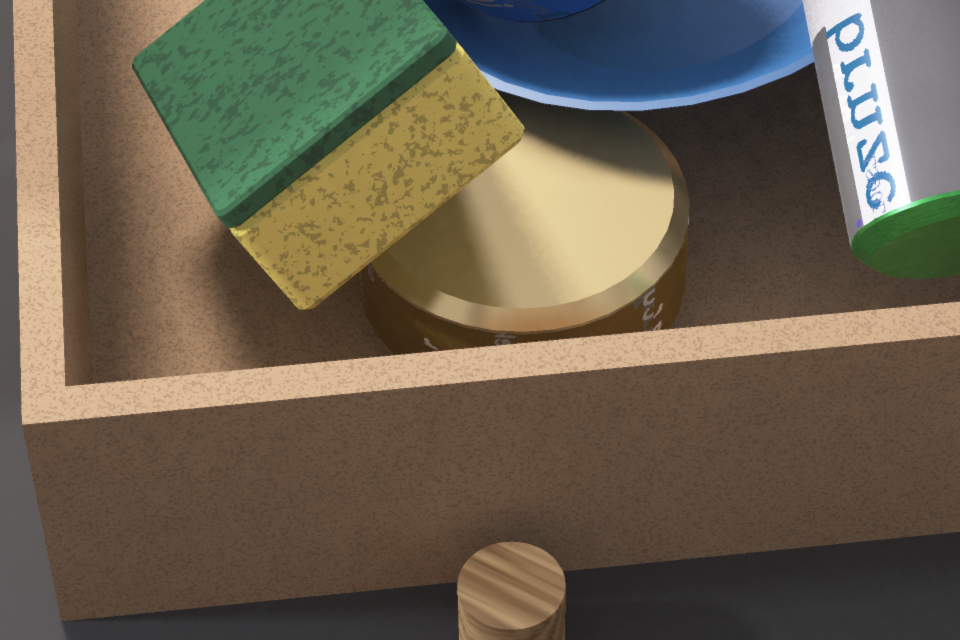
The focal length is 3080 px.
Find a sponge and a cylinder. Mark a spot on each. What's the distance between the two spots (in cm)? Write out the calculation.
Sponge: pixel (323, 126), depth ≈ 71.1 cm
Cylinder: pixel (511, 594), depth ≈ 70.9 cm
Gap in the image plane ≈ 11.6 cm
Depth gap = 71.1 − 70.9 = 0.2 cm
Total distance = √(gap in the image plane² + depth gap²) = √(11.6² + 0.2²) = 11.6 cm
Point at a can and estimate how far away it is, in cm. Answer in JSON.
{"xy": [542, 242], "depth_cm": 76.4}
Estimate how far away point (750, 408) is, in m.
0.70
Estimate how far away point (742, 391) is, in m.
0.70
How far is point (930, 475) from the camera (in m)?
0.73
